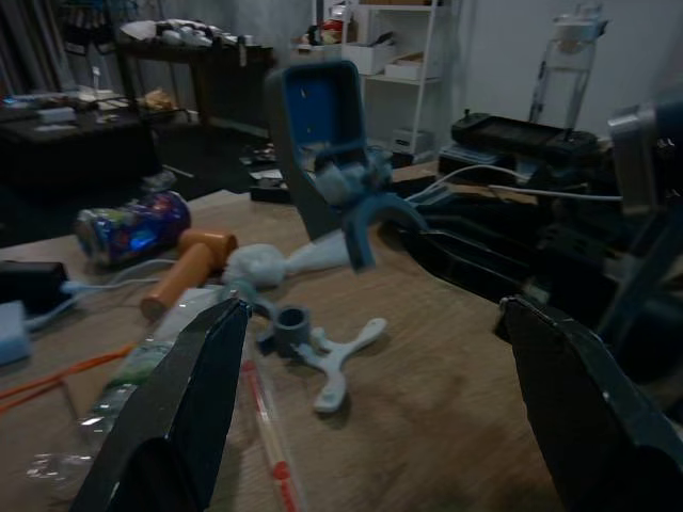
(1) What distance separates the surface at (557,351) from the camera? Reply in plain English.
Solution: The surface at (557,351) appears at a camera distance of 8.5 cm.
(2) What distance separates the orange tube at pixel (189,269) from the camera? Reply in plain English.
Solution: The orange tube at pixel (189,269) appears at a camera distance of 40.8 cm.
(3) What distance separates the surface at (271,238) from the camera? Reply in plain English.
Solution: The surface at (271,238) appears at a camera distance of 53.0 cm.
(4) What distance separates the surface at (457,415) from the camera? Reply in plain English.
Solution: The surface at (457,415) appears at a camera distance of 30.0 cm.
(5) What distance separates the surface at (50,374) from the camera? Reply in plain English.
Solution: The surface at (50,374) appears at a camera distance of 33.0 cm.
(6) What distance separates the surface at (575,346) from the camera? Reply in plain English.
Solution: The surface at (575,346) appears at a camera distance of 8.1 cm.
